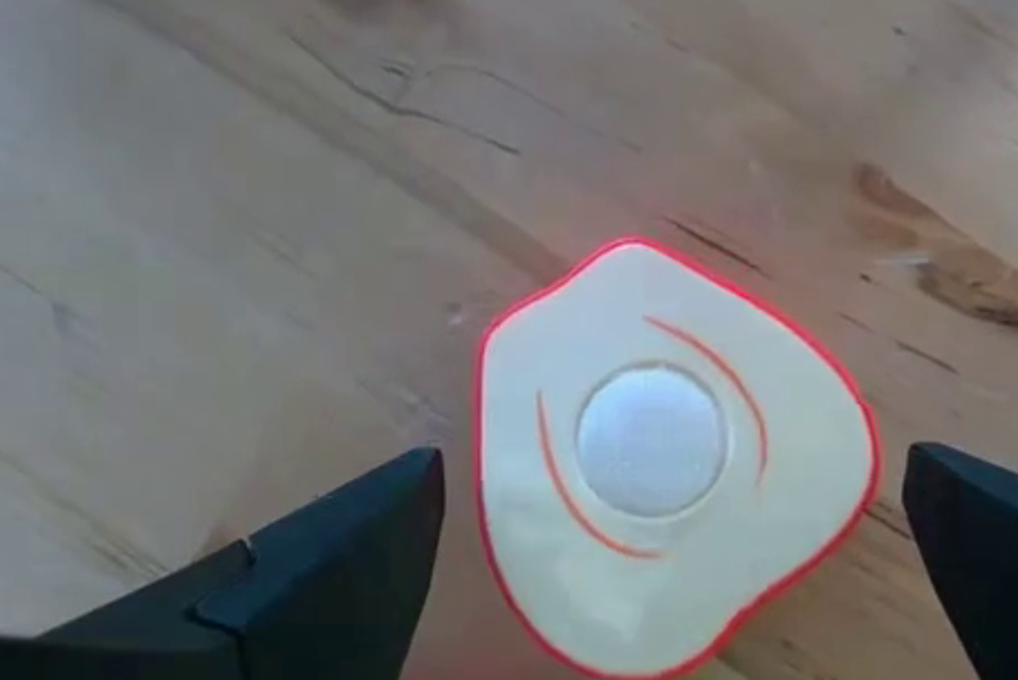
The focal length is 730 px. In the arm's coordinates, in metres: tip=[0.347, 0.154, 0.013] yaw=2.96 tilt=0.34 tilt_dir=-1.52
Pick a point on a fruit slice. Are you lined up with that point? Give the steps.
Fruit slice: at (673, 458)
Where the gripper would land: (689, 469)
Offset right in the picture ≈ -0.003 m
Offset up in the picture ≈ 0.004 m
Picture right, in the arm's axes = (cos(yaw), sin(yaw)) = (cos(2.96), sin(2.96)) = (-0.984, 0.181)
Picture up, in the arm's axes = (-sin(yaw), cos(yaw)) = (-0.181, -0.984)
Move = offset right × picture right + offset up × picture up = -0.003 × (-0.984, 0.181) + 0.004 × (-0.181, -0.984) = (0.002, -0.004) m
Goal = tip + move = (0.347, 0.154) + (0.002, -0.004) = (0.349, 0.150) m
Distance to move = √(0.002² + (-0.004)²) = 0.004 m
Lined up (within 0.02 m)? 0.004 < 0.02, so yes
